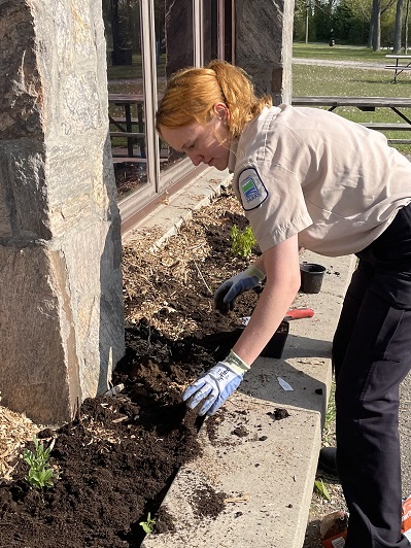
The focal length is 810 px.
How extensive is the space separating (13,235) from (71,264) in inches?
8.3

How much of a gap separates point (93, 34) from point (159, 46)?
279 centimetres

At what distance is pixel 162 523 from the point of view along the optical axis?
2.29 m

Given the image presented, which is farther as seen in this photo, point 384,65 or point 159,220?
point 384,65

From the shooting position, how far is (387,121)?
12883 mm

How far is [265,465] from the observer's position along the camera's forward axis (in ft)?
8.52

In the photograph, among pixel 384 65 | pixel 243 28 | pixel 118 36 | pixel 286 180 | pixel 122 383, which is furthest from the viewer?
pixel 384 65

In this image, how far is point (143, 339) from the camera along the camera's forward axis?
3.45 m

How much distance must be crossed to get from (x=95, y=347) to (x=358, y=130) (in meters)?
1.17

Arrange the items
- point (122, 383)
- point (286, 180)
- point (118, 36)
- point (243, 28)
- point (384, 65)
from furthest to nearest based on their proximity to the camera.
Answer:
point (384, 65) > point (243, 28) > point (118, 36) > point (122, 383) > point (286, 180)

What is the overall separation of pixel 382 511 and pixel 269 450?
0.42 meters

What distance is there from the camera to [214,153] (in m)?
2.55

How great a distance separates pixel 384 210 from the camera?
2510mm

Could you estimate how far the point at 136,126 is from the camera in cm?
504

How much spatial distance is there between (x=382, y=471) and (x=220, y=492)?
51 centimetres

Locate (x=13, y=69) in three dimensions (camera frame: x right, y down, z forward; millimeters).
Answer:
(-549, -583, 2396)

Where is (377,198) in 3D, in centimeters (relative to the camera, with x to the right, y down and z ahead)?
(53, -23, 251)

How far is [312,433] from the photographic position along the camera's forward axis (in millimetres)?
2788

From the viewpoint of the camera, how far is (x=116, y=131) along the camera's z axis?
4400 millimetres

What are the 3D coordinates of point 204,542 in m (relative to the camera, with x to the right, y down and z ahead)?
(0.00, 0.75, 2.23)

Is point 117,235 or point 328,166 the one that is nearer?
point 328,166

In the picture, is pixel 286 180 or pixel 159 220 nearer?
pixel 286 180

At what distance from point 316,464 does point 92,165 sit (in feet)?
4.27
